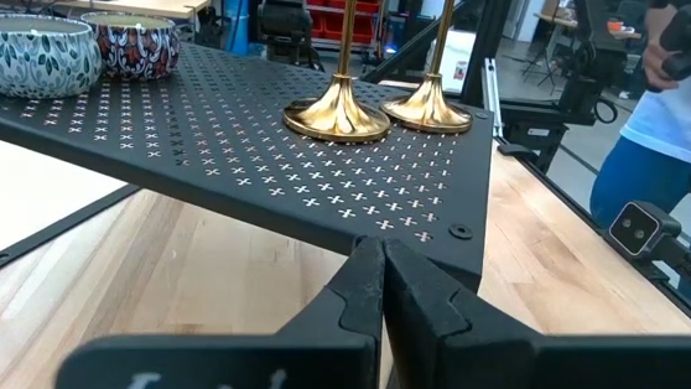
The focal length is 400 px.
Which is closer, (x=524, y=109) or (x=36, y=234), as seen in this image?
(x=36, y=234)

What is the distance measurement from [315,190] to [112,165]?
0.305 feet

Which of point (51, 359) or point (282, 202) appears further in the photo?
point (51, 359)

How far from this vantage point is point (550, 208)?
19.16 inches

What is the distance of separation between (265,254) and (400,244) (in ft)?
0.86

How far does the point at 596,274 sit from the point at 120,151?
1.346 feet

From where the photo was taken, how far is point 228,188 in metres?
0.17

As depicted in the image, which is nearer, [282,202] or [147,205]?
[282,202]

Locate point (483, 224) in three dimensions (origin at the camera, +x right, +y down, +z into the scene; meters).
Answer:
(0.058, 0.013, 0.169)

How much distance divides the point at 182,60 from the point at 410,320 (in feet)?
1.07

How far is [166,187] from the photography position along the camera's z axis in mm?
175

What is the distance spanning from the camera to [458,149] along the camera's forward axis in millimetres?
239

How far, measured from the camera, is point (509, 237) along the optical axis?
0.42 meters

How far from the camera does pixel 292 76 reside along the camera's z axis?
33.2 centimetres

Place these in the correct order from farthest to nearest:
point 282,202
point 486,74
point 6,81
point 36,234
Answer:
point 486,74 > point 36,234 > point 6,81 > point 282,202

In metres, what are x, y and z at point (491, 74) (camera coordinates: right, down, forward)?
(0.267, -0.219, 0.727)

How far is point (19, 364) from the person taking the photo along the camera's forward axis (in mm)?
234

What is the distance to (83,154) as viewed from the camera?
0.606ft

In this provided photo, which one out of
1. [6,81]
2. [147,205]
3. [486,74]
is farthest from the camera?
[486,74]

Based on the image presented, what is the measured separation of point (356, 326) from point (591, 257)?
0.43 metres

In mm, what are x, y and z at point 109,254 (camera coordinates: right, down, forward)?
(-189, 48, 321)

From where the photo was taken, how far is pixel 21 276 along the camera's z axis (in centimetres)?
28.9

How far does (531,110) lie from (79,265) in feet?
2.53
